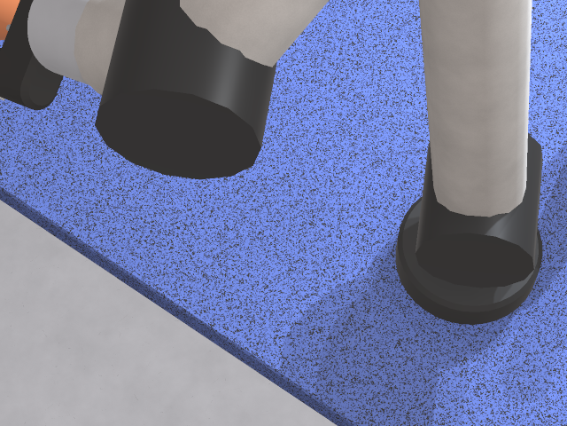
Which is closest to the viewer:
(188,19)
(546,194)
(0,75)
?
(188,19)

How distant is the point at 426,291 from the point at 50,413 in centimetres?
93.9

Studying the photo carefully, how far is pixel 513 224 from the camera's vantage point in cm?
116.3

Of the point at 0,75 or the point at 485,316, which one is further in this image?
the point at 485,316

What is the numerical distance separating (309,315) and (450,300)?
0.413 feet

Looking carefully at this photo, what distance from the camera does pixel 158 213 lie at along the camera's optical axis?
133.4cm

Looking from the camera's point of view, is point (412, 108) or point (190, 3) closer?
point (190, 3)

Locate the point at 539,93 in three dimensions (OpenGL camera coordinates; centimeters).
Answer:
(24.5, 11.4, -139.5)

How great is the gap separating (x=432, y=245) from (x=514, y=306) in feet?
0.445

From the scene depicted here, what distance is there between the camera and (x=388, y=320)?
1284 mm

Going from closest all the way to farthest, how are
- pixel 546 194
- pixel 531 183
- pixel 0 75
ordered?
1. pixel 0 75
2. pixel 531 183
3. pixel 546 194

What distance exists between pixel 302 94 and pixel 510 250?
12.40 inches

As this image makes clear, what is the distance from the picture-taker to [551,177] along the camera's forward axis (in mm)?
1352

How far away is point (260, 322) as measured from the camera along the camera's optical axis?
4.209ft

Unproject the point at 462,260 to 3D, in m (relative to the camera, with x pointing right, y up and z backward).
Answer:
(0.147, -0.039, -1.195)

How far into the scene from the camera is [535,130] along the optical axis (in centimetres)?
137.6

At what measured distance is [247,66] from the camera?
0.826 m

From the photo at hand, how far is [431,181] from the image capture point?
1204 millimetres

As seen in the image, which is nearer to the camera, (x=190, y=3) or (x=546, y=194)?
(x=190, y=3)

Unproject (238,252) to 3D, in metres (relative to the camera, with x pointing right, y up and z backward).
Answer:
(-0.040, -0.036, -1.315)

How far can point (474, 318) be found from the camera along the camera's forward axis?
4.150 ft

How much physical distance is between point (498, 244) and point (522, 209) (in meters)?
0.037

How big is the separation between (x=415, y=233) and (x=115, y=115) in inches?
19.96
